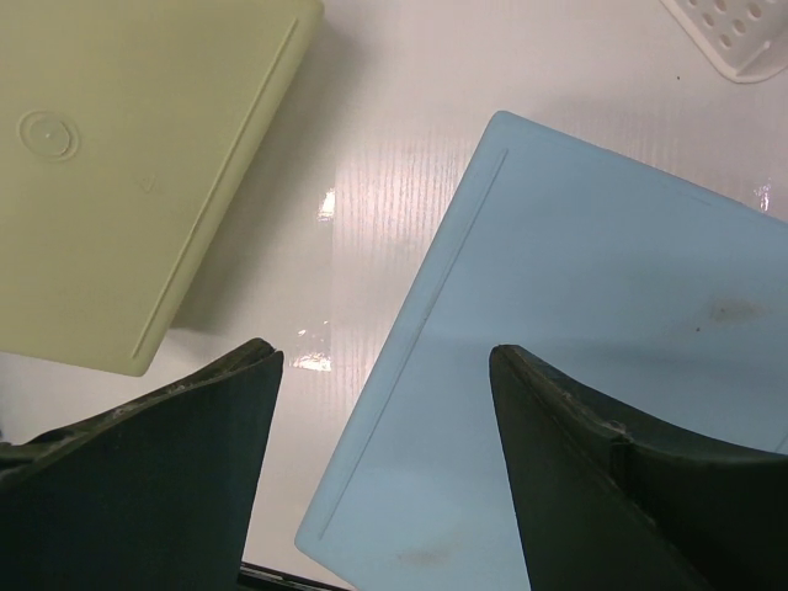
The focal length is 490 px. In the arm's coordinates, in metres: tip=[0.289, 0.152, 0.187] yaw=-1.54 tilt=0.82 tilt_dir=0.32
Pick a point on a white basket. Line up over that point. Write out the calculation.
White basket: pixel (740, 33)
Where the gripper would land: (441, 312)
Offset right in the picture ≈ 0.141 m
Offset up in the picture ≈ 0.143 m
Picture right, in the arm's axes = (cos(yaw), sin(yaw)) = (cos(-1.54), sin(-1.54)) = (0.031, -1.000)
Picture up, in the arm's axes = (-sin(yaw), cos(yaw)) = (1.000, 0.031)
Move = offset right × picture right + offset up × picture up = 0.141 × (0.031, -1.000) + 0.143 × (1.000, 0.031) = (0.147, -0.137) m
Target = tip + move = (0.289, 0.152) + (0.147, -0.137) = (0.436, 0.015) m
Distance to move = √(0.147² + (-0.137)²) = 0.201 m
Lined up already (within 0.02 m)? 0.201 ≥ 0.02, so no
